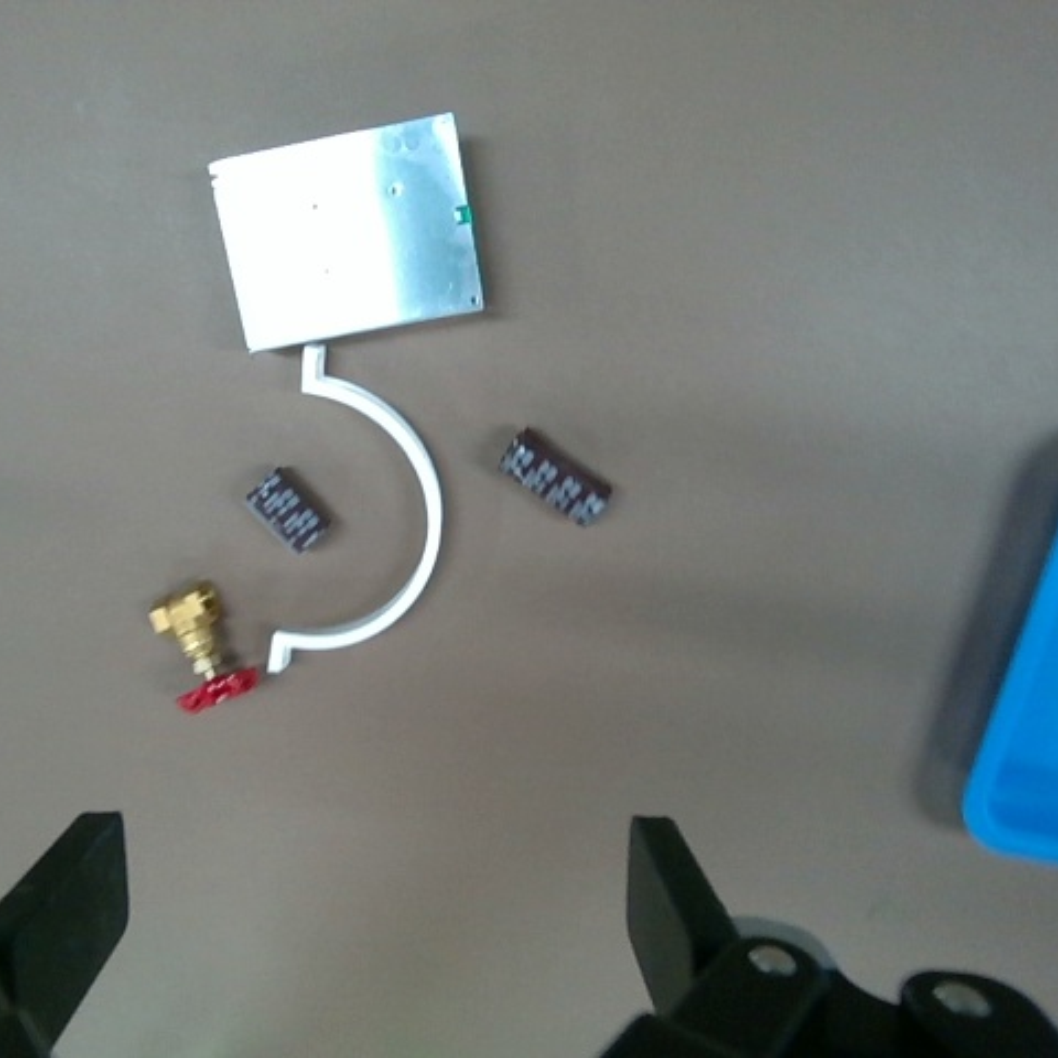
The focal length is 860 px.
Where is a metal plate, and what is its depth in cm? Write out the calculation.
Position in the image: (347, 230)
Edges: (228, 256), (471, 211)
Size in pixels = √((471 − 228)² + (256 − 211)²) = 247 px
Real size ≈ 13.0 cm
Depth = focal length × real size ÷ size in pixels = 860 × 13.0 ÷ 247 = 45.3 cm
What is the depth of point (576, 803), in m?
0.561
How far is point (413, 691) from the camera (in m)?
0.548
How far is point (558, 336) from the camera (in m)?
0.489
